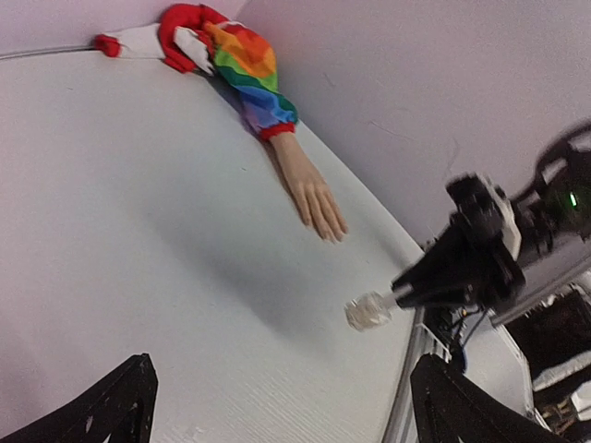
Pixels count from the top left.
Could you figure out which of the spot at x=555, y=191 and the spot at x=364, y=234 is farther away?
The spot at x=364, y=234.
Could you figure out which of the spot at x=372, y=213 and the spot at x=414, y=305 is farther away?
The spot at x=372, y=213.
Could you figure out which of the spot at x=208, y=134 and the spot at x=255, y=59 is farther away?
The spot at x=255, y=59.
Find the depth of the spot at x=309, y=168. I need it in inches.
About 20.0 inches.
